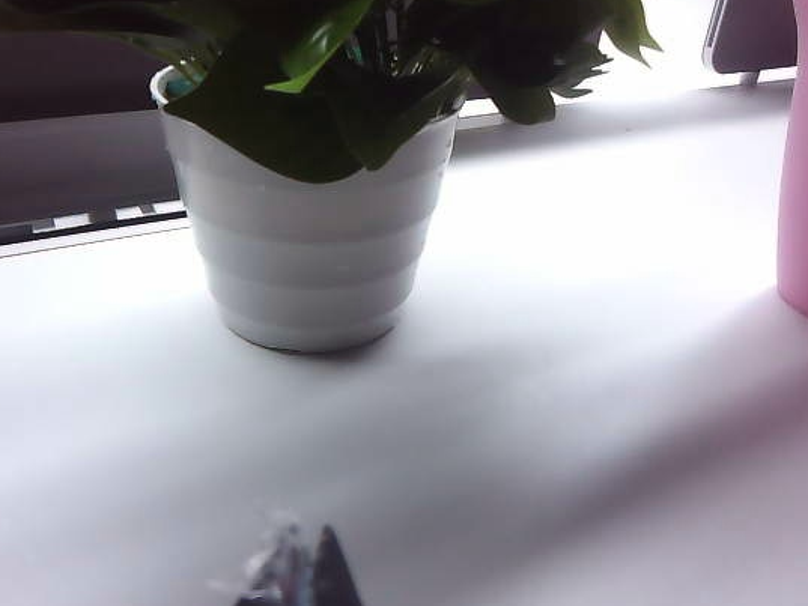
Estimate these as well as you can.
wrist view, how much up or down to line the jaws with the leafy potted plant at (322,41)? I need it in cm. Return JSON. Count down as positive. Answer: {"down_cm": -4.3}
Advance the TCP 8 centimetres along its approach direction: would it remain short of the leafy potted plant at (322,41)? Return JSON. Answer: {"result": true}
Checking: how far is the white pot at (312,263) from my camera right now? I need it in cm. Return JSON. Answer: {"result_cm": 33.9}
